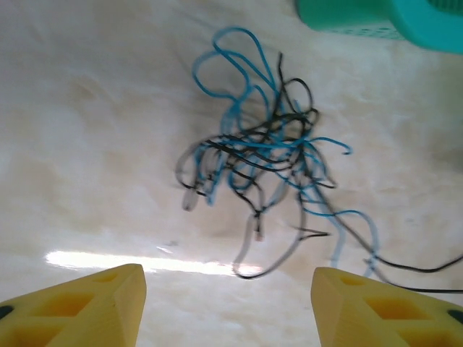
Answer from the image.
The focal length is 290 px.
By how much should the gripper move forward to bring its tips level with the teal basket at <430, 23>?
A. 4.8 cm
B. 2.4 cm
A

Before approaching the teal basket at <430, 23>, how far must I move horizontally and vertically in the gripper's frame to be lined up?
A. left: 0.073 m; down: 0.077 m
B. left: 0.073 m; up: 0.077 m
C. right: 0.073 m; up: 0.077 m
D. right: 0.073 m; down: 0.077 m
C

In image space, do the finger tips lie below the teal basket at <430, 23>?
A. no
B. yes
B

